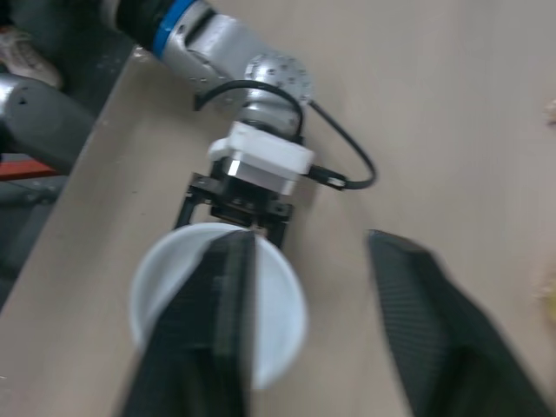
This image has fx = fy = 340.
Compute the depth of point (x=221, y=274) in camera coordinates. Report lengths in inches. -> It's 3 in away.
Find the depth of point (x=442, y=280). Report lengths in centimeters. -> 7 cm.
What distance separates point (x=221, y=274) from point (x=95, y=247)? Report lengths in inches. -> About 9 in apart.
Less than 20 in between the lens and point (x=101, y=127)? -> yes
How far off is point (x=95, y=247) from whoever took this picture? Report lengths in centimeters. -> I'd say 25 cm.
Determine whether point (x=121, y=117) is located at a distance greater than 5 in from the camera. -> yes
